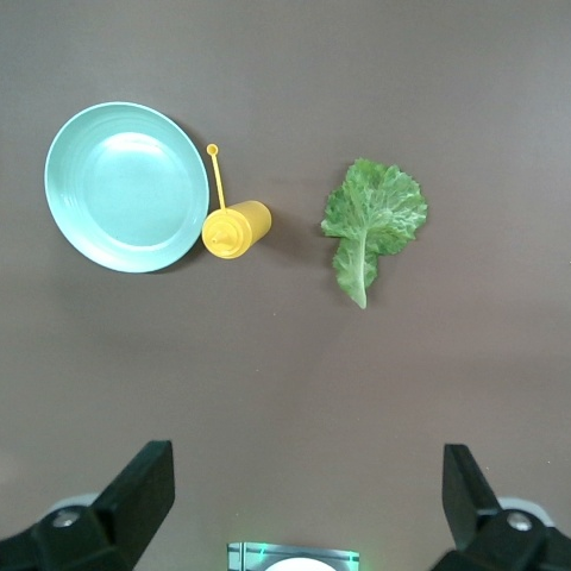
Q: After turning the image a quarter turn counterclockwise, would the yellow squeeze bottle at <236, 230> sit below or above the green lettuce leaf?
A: below
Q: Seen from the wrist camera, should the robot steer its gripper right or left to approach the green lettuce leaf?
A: right
